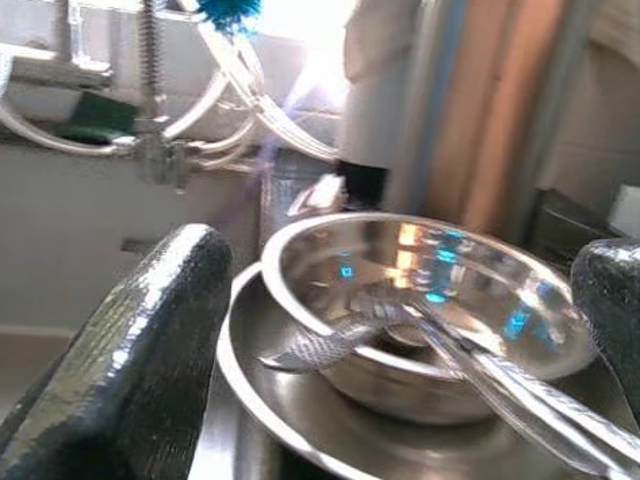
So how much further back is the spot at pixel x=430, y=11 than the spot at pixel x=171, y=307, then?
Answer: The spot at pixel x=430, y=11 sits deeper in the scene than the spot at pixel x=171, y=307, by 0.30m.
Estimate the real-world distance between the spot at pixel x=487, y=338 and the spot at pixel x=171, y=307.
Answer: The distance of the spot at pixel x=487, y=338 from the spot at pixel x=171, y=307 is about 0.20m.
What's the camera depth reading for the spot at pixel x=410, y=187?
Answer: The spot at pixel x=410, y=187 is at a depth of 0.40m.
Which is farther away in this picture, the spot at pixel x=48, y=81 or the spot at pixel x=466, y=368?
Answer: Between the spot at pixel x=48, y=81 and the spot at pixel x=466, y=368, the one lying at greater depth is the spot at pixel x=48, y=81.
